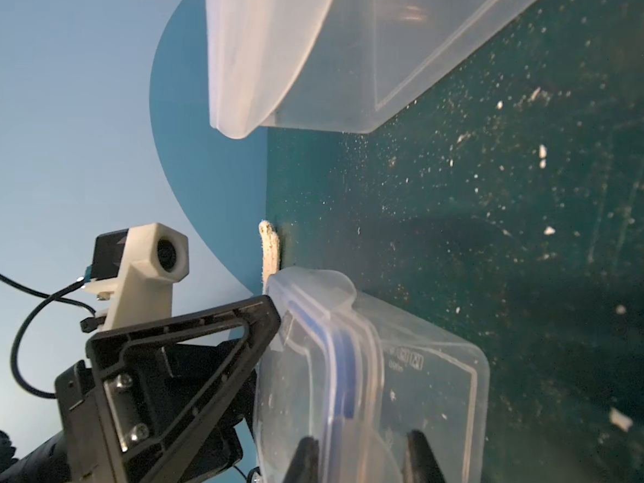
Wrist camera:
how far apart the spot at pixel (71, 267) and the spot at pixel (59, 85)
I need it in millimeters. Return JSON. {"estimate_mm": 269}
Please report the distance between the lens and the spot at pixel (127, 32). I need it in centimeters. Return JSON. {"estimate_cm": 64.7}
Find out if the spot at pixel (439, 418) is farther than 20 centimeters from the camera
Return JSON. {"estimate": false}
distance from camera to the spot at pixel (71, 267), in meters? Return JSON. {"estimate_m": 0.619}
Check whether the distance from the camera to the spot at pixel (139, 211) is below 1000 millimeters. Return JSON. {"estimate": true}
